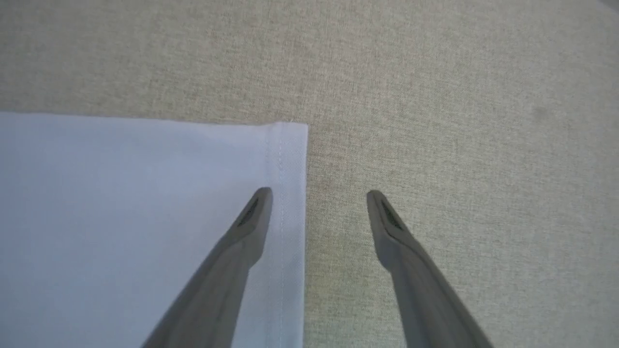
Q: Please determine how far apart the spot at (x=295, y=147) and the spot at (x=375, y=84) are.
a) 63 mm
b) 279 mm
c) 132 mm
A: a) 63 mm
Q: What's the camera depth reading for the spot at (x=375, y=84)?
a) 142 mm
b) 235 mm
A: a) 142 mm
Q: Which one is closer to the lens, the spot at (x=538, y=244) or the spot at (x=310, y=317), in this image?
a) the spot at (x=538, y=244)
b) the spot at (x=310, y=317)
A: b) the spot at (x=310, y=317)
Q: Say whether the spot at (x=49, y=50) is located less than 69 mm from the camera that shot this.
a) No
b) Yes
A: a) No
